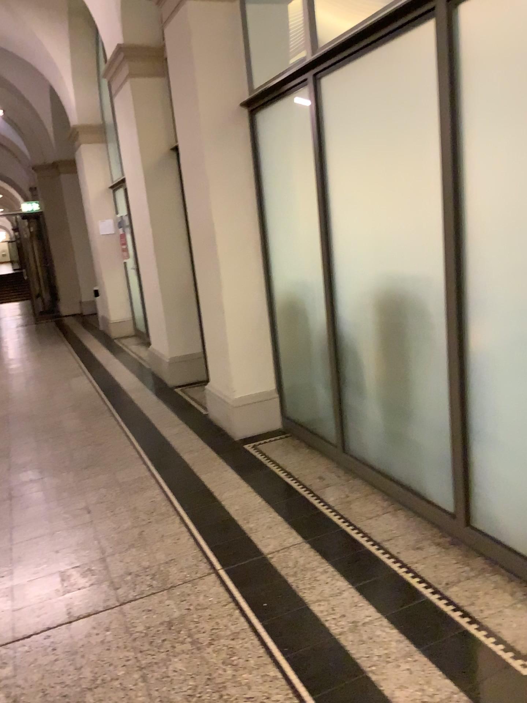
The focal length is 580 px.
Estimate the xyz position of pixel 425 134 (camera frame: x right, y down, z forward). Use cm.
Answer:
(65, -83, 233)

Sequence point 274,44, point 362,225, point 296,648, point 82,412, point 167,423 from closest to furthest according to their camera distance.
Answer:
point 296,648 < point 362,225 < point 274,44 < point 167,423 < point 82,412

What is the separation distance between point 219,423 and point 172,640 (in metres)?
2.09

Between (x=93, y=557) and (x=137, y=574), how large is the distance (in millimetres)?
292

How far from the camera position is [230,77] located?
369 cm

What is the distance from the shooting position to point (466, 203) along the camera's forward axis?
86.0 inches

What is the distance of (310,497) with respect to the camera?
308 cm

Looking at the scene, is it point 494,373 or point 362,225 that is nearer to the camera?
point 494,373

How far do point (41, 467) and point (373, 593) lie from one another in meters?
2.49

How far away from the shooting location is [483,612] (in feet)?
6.76

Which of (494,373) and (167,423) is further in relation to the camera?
(167,423)

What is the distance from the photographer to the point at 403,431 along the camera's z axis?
2822 millimetres

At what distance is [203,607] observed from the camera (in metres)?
2.26

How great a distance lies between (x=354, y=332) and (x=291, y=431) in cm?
123

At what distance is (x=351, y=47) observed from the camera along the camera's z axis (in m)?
2.66

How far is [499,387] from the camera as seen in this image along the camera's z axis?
2182mm

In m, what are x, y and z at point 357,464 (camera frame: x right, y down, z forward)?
(0.54, 0.69, 3.34)

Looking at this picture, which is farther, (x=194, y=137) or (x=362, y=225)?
(x=194, y=137)

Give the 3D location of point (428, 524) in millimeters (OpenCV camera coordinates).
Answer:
(762, 829, 2682)

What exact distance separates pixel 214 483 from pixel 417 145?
6.86 feet

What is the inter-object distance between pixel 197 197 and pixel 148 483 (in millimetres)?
1888

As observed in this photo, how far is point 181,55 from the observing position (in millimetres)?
3703

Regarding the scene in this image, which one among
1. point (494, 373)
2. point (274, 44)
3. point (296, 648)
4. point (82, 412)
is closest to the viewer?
point (296, 648)
